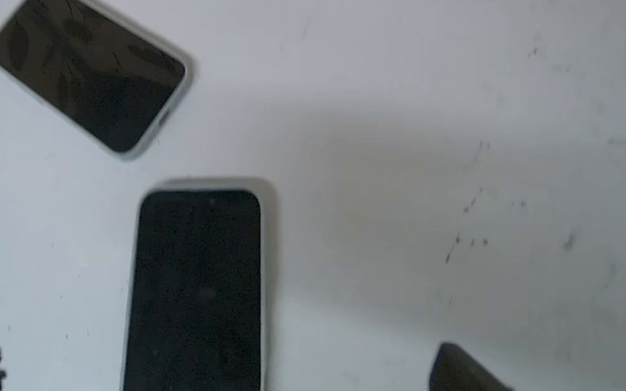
Between the surface at (103, 189) and the surface at (575, 229), how far is it? Write numbers in words.
Answer: twenty-five centimetres
What distance is the surface at (580, 136) from the camera at? Write numbers in words.
Answer: twenty-six centimetres
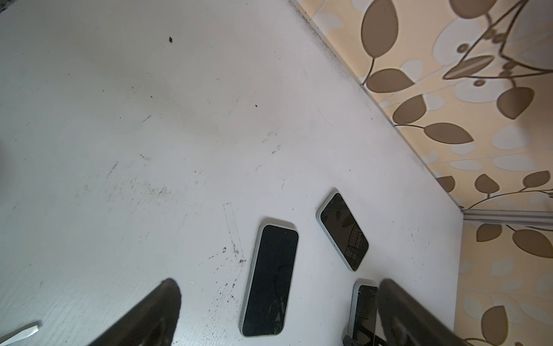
Between the surface at (62, 299) and the surface at (41, 168), how far is it? Write numbers in words.
Answer: twelve centimetres
What distance is the surface at (41, 168) from the camera at? Write numbers in words.
Answer: twenty centimetres
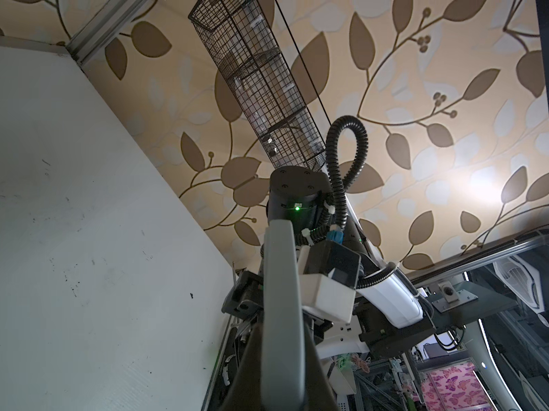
Between the surface at (442, 140) and the surface at (423, 37), how far is it? Write numbers in words.
Answer: twenty-four centimetres
What distance is the surface at (153, 196) from the camera at? Write numbers in words.
Answer: fifty-nine centimetres
